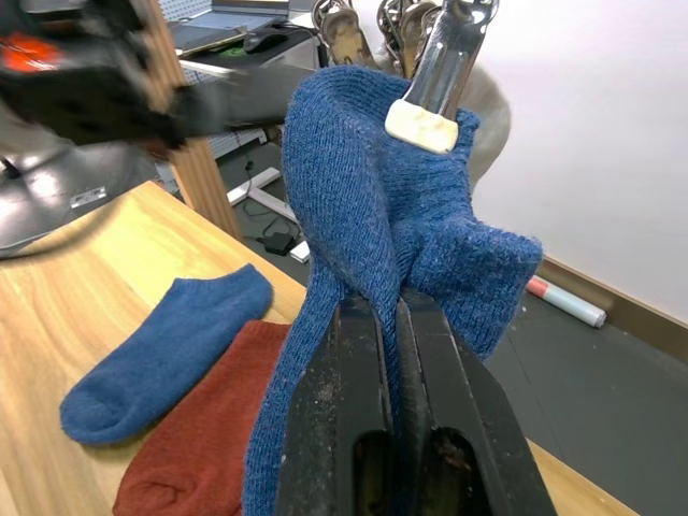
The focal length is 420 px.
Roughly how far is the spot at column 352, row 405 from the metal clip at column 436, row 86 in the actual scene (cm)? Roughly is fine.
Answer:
About 10 cm apart.
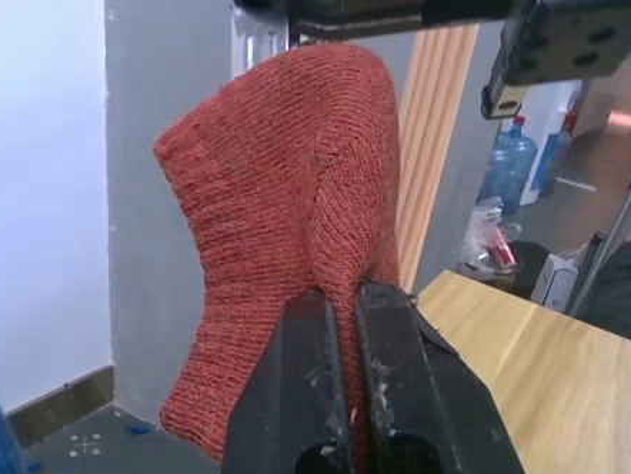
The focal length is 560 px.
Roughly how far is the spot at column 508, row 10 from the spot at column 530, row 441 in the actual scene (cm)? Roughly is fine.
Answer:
About 29 cm apart.
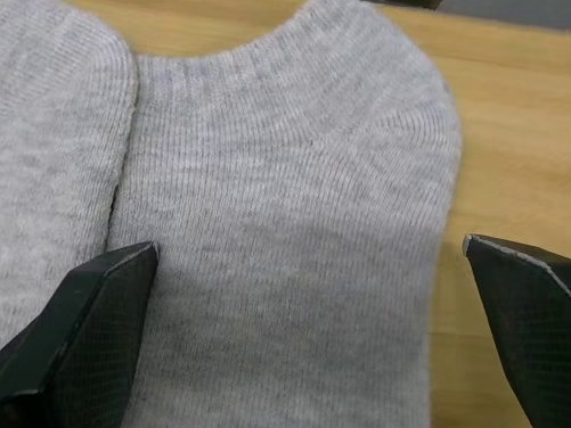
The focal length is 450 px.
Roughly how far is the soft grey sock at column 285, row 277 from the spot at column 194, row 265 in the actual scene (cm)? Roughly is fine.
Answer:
About 2 cm apart.
